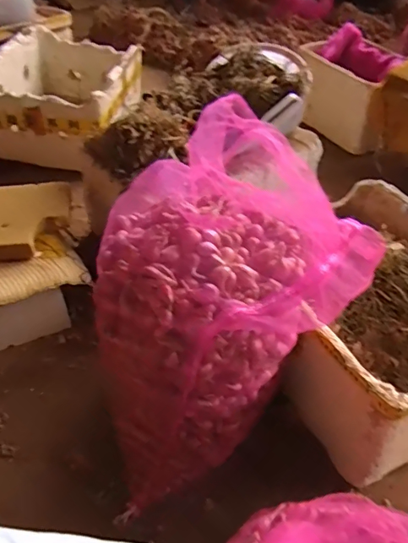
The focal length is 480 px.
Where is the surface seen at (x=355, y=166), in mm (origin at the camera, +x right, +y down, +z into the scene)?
(577, -397, 1835)

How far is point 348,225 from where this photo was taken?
699 millimetres

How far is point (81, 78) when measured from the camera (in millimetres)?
1966

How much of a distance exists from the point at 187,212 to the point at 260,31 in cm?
216.5

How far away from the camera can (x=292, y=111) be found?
3.986ft

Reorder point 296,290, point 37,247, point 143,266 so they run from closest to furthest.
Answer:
point 296,290 < point 143,266 < point 37,247

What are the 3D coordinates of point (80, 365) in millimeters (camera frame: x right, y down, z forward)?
(-287, 219, 1104)

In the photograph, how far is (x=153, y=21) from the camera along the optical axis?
2.477 metres

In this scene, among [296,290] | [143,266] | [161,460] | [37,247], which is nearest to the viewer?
[296,290]

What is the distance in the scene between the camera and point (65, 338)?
1.170 metres

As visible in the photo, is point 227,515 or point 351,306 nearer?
point 227,515

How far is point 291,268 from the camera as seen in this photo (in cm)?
70.9

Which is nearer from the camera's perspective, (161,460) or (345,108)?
(161,460)

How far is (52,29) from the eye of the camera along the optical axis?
74.99 inches

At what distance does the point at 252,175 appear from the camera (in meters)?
1.234

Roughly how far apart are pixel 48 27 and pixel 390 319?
1.689 m

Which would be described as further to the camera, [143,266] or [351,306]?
[351,306]

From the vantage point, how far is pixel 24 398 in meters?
1.059

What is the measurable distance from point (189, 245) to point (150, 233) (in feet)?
0.200

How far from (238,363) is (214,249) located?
17.3 centimetres

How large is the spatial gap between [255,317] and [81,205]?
102.3 cm

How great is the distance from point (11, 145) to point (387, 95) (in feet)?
4.156

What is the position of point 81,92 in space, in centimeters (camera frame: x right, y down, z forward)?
(-51.4, -74.8, 206.1)
